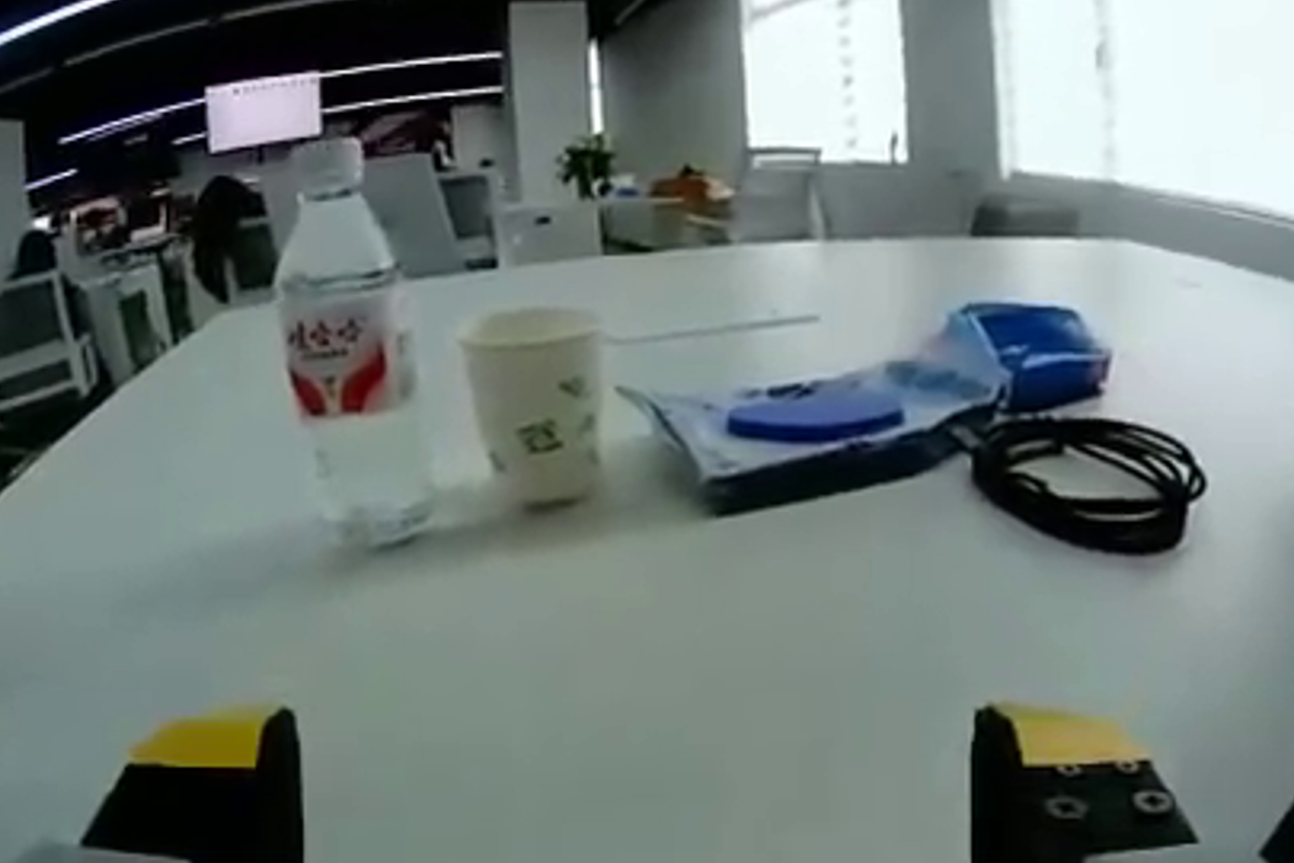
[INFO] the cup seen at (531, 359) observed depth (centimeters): 28.5
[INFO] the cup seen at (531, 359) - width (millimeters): 56
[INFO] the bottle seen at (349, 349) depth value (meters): 0.253
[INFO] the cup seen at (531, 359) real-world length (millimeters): 99
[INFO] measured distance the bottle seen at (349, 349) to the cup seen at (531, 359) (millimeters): 77
